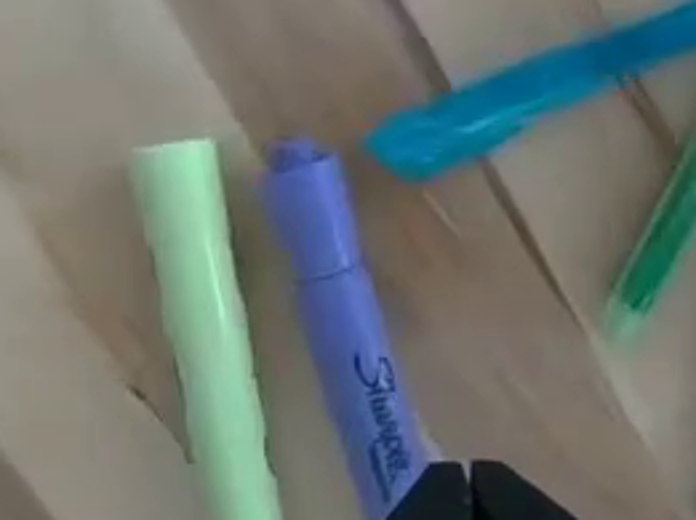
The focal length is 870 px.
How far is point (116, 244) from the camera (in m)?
0.19
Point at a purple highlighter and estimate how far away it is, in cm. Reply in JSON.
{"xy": [342, 361], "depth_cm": 18.9}
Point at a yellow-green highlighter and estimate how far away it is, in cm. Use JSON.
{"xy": [212, 388], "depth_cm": 19.2}
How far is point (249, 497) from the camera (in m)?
0.20
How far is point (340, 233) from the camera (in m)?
0.18
